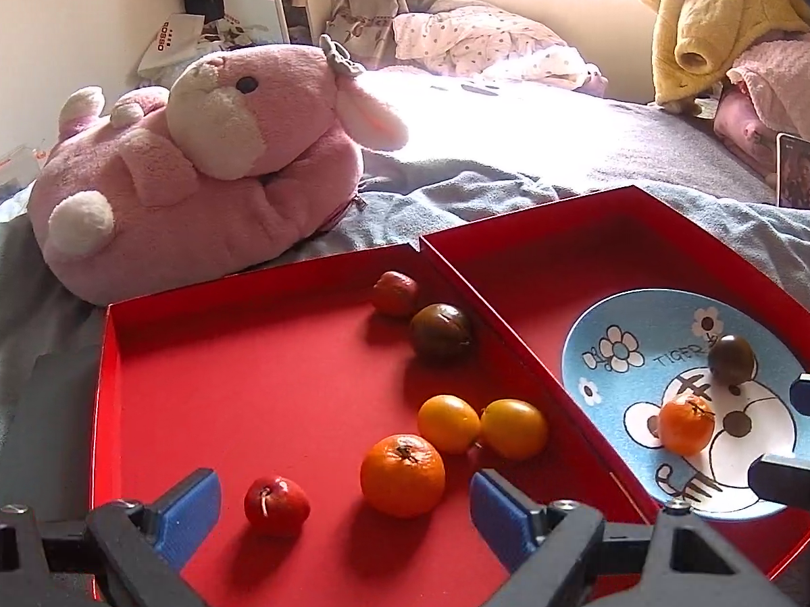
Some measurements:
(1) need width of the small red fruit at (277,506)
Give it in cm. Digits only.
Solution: 3.1
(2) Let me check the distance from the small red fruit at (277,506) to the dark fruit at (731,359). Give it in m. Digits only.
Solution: 0.314
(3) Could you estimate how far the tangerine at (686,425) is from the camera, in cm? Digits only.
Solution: 25.1
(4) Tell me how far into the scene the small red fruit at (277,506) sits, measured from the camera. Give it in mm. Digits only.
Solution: 221
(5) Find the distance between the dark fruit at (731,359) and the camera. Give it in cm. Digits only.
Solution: 28.0
